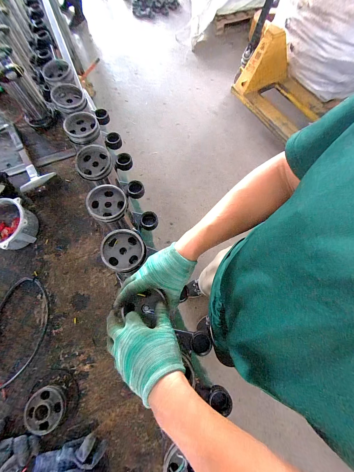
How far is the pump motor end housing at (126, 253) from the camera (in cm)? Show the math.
Endpoints: (100, 251), (146, 251)
Actual size ≈ 10.0 cm
Size in pixels = 146 - 100 = 46 px
Focal length ≈ 190 px
Distance = focal length × actual size / size in pixels = 190 × 10.0 / 46 = 41.3 cm
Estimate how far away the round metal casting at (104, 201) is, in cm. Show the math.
Endpoints: (85, 203), (128, 203)
Actual size ≈ 10.0 cm
Size in pixels = 128 - 85 = 43 px
Distance = focal length × actual size / size in pixels = 190 × 10.0 / 43 = 44.2 cm
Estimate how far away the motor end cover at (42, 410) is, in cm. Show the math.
Endpoints: (44, 386), (44, 435)
Actual size ≈ 11.8 cm
Size in pixels = 435 - 386 = 49 px
Distance = focal length × actual size / size in pixels = 190 × 11.8 / 49 = 45.8 cm
